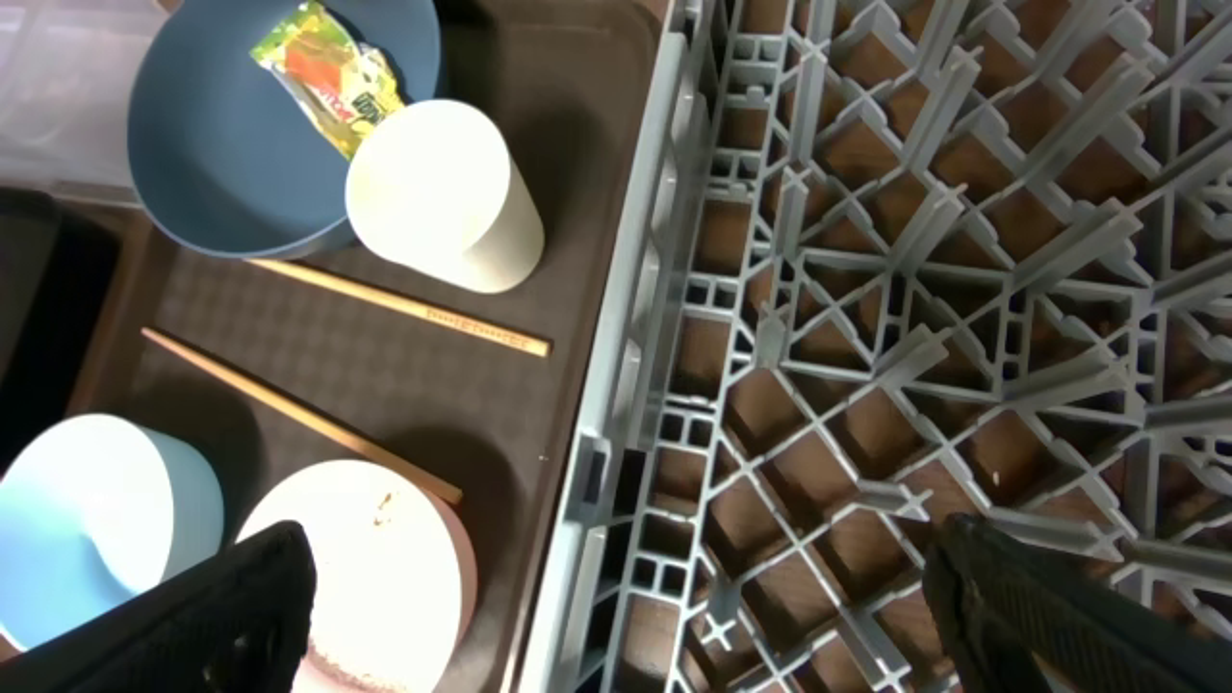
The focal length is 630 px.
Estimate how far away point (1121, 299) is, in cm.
27.9
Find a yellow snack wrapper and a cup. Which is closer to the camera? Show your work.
Yellow snack wrapper: at (332, 70), depth ≈ 38.2 cm
Cup: at (443, 212), depth ≈ 28.3 cm
Compare the depths: 28.3 < 38.2
Closer to the camera: cup
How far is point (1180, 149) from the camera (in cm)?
28.9
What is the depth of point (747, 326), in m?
0.313
